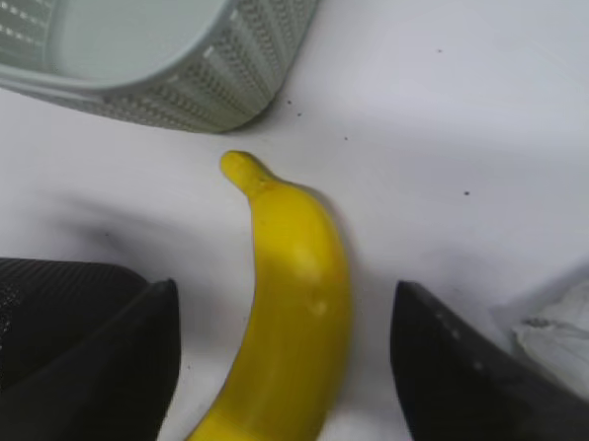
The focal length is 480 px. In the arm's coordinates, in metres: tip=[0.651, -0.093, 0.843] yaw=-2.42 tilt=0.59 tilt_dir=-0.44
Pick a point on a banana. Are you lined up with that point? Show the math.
Banana: pixel (280, 389)
Spot straight below the gripper: (316, 314)
Gap right in the picture ≈ -0.012 m
Gap up in the picture ≈ -0.024 m
Picture right, in the arm's axes = (cos(yaw), sin(yaw)) = (cos(-2.42), sin(-2.42)) = (-0.751, -0.661)
Picture up, in the arm's axes = (-sin(yaw), cos(yaw)) = (0.661, -0.751)
Move = gap right * picture right + gap up * picture up = -0.012 * (-0.751, -0.661) + (-0.024) * (0.661, -0.751) = (-0.007, 0.026) m
Target = tip + move = (0.651, -0.093) + (-0.007, 0.026) = (0.644, -0.067) m
Distance to move = sqrt((-0.007)^2 + 0.026^2) = 0.027 m
Lined up (within 0.02 m)? 0.027 >= 0.02, so no
